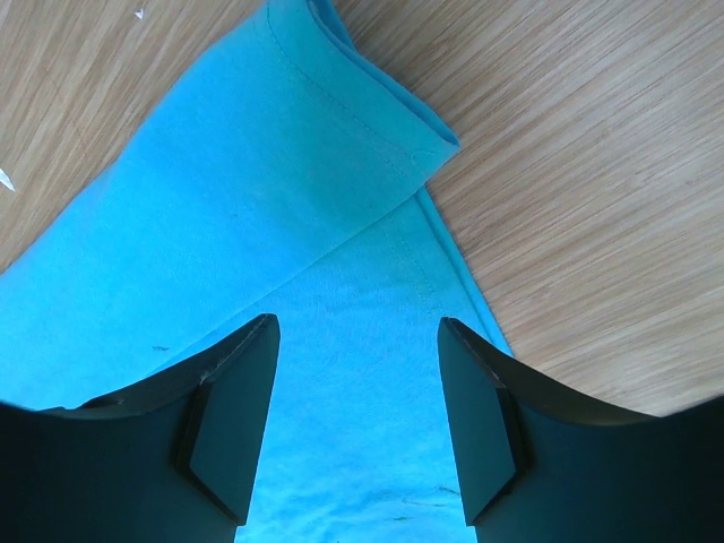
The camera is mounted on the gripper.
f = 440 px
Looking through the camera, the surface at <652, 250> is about 15.3 centimetres away.
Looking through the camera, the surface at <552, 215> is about 15.6 centimetres away.
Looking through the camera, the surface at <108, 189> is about 18.7 centimetres away.
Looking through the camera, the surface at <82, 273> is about 22.2 centimetres away.
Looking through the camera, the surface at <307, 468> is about 26.4 centimetres away.
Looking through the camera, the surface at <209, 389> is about 8.4 centimetres away.
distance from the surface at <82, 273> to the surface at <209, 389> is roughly 17.9 centimetres
